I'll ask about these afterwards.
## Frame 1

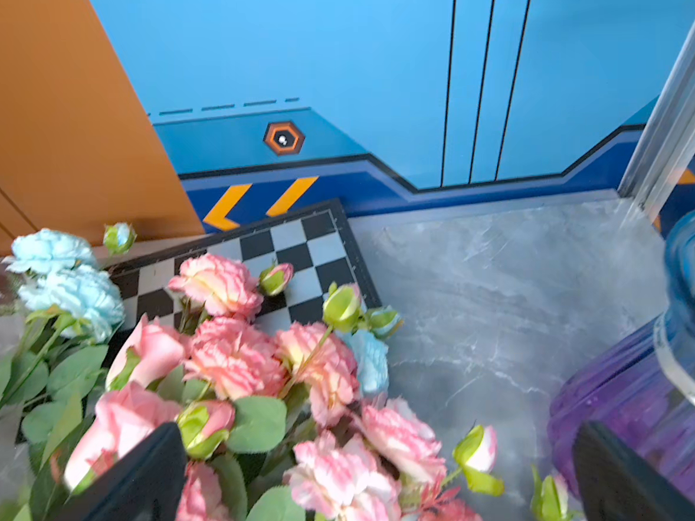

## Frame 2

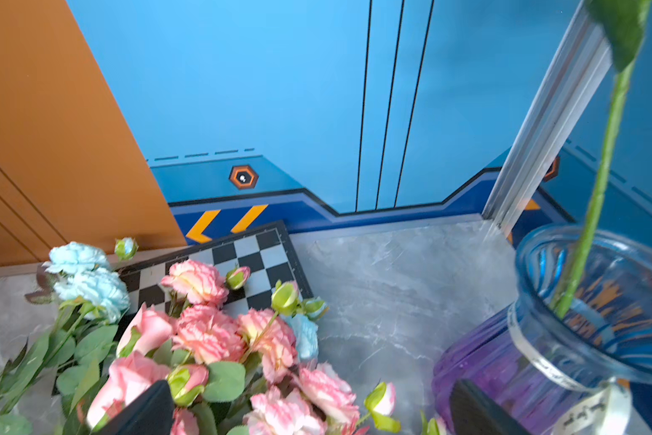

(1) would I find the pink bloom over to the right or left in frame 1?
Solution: left
